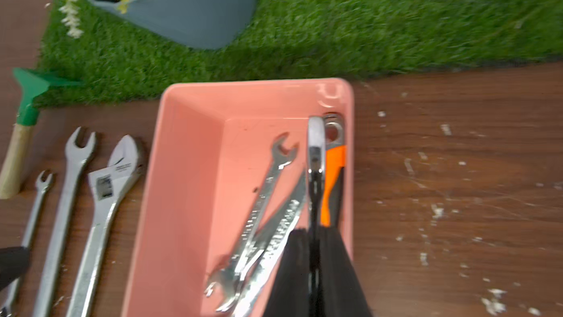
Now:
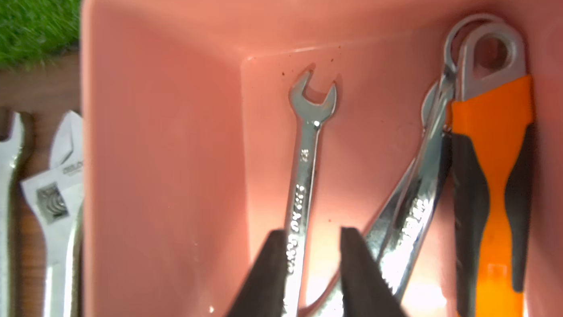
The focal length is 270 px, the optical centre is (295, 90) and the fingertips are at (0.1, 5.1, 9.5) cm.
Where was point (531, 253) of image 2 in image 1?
[340, 216]
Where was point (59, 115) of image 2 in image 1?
[119, 136]
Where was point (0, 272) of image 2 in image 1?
[59, 231]
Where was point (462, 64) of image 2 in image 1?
[322, 136]
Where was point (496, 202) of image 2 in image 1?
[326, 199]
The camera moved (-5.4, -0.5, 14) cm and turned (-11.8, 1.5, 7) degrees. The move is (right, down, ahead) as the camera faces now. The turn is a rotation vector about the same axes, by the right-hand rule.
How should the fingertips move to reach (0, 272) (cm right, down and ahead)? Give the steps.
In image 1: (59, 231)
Lens distortion: small, but non-square pixels can throw off triangulation
Estimated depth ≈ 19.2 cm
Right of the camera ≈ -21.1 cm
Down from the camera ≈ 12.1 cm
From the fingertips = (right, down, depth) − fingertips = (-21.1, 12.1, 19.2) − (0.1, 5.1, 9.5) = (-21.2, 7.0, 9.7) cm
Between the fingers? no
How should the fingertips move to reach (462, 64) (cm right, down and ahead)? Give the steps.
In image 1: (322, 136)
Lens distortion: small
Corrected for the turn = (322, 136) rotated by (11.8, -1.5, -7) degrees = (317, 77)
Parallax in x = 317 − 462 = -145 px
Pixels from centre = 317 − 295 = 22 px
Depth = (focal length × move right − pixels from centre × move ahead) / parallax = (270 × (-5.4) − 22 × 14) / (-145) = (-1458 − 308) / (-145) = -1766 / (-145) = 12.2 cm
Right of the camera = (x − centre x) × depth / focal length = (462 − 295) × 12.2 / 270 = 7.5 cm
Down from the camera = (y − centre y) × depth / focal length = (64 − 90) × 12.2 / 270 = -1.2 cm
From the fingertips = (right, down, depth) − fingertips = (7.5, -1.2, 12.2) − (0.1, 5.1, 9.5) = (7.4, -6.3, 2.7) cm
Between the fingers? no
